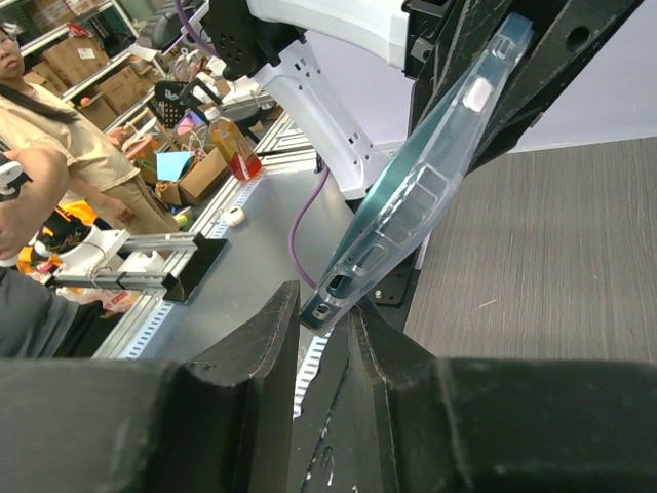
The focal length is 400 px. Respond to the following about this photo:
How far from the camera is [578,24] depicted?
0.154 meters

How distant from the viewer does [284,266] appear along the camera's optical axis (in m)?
0.711

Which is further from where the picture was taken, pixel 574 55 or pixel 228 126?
pixel 228 126

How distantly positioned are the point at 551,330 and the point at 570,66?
353 millimetres

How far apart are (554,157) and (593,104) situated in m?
0.113

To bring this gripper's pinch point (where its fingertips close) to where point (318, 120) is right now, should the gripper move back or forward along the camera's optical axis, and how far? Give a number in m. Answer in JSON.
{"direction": "forward", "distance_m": 0.318}

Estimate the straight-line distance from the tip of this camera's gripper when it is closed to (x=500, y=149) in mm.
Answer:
129

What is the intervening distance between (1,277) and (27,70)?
9.698ft

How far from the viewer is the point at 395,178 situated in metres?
0.108

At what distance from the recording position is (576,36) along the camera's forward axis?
6.20 inches

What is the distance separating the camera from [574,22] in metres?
0.153

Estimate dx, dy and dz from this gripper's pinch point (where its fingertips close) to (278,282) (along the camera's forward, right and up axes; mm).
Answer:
(539, -85, -45)

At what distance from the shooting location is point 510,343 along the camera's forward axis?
1.501 feet

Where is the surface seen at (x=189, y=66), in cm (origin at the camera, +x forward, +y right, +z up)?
(360.6, -127.0, 162.6)

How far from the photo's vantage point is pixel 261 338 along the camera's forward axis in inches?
3.60

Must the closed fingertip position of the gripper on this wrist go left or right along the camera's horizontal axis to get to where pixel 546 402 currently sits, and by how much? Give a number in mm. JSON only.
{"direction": "right", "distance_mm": 20}

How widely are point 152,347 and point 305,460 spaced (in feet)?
1.264

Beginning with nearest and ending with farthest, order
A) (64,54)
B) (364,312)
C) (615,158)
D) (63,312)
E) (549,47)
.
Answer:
(364,312) → (549,47) → (615,158) → (63,312) → (64,54)

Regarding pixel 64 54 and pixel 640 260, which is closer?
pixel 640 260

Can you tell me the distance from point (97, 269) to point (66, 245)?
94mm

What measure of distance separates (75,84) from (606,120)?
382.0cm

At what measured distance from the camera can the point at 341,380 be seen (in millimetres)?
509

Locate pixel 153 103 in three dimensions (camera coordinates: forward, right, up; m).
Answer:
(3.556, -1.572, 1.274)

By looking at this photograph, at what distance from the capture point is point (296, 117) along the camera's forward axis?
47.5cm

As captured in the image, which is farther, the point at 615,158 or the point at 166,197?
the point at 166,197

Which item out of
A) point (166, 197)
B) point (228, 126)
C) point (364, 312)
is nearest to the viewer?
point (364, 312)

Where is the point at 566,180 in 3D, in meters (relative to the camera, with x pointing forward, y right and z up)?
(0.593, 0.351, 0.098)
